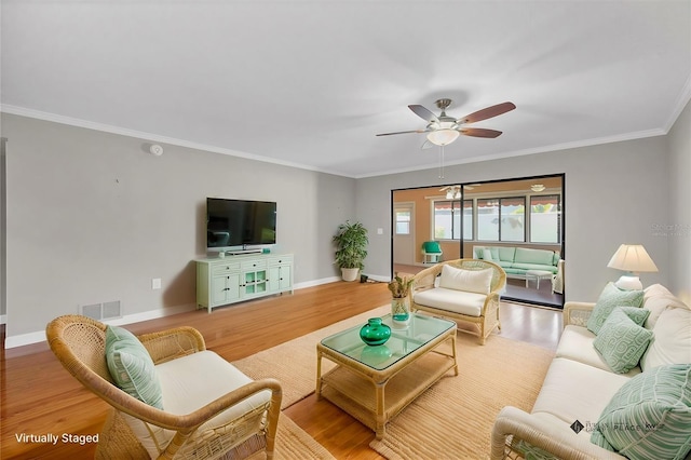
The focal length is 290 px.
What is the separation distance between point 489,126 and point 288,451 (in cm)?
381

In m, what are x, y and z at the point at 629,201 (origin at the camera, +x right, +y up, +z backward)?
(3.81, 0.38, -3.82)

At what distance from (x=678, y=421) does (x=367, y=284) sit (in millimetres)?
5400

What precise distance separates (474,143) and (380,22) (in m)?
3.00

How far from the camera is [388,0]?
1.57 m

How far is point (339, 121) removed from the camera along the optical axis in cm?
332

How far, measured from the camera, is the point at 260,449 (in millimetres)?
1684

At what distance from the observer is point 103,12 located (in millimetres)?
1659

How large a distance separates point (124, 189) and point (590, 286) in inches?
257

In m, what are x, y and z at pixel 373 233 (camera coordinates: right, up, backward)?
(0.65, -0.09, -6.72)

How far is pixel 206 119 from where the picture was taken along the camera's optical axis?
3.29 meters

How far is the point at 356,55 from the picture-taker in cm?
206

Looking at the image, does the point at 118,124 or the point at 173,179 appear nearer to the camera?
the point at 118,124

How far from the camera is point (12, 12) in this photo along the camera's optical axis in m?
1.66

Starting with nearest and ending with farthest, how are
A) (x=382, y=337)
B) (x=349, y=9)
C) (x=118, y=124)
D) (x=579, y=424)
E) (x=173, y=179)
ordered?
(x=579, y=424) → (x=349, y=9) → (x=382, y=337) → (x=118, y=124) → (x=173, y=179)

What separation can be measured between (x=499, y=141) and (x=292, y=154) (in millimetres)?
3266

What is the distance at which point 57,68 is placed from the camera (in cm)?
223

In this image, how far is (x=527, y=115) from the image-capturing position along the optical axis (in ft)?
10.2

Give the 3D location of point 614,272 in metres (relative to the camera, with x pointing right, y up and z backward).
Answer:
(3.74, -0.59, -3.96)

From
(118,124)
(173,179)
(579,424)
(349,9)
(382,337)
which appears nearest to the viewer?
(579,424)

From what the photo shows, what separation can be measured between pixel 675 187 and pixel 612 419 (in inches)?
143

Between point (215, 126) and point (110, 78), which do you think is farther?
point (215, 126)

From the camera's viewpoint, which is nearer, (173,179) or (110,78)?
(110,78)
